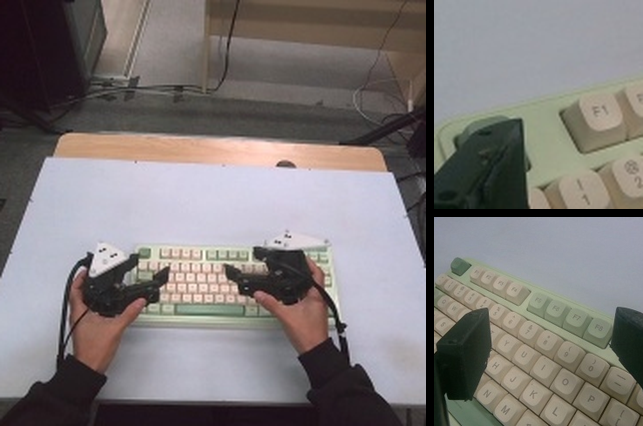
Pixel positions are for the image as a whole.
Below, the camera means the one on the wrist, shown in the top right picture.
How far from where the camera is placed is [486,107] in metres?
0.20

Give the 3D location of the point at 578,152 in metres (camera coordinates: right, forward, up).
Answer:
(0.014, 0.152, -0.017)

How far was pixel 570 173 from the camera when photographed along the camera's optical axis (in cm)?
14.6

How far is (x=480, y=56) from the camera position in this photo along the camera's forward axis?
0.23 m

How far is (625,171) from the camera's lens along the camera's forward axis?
0.457ft

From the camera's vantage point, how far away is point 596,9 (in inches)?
10.34

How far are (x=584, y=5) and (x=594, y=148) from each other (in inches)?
5.27

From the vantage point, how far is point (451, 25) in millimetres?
240

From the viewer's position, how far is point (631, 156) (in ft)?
0.47

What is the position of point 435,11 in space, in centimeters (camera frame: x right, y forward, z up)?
(-5.1, 24.6, 4.7)

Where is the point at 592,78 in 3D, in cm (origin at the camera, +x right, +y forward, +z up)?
(2.8, 22.2, 1.2)

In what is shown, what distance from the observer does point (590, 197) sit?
5.21 inches

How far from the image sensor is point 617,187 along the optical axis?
0.447 ft
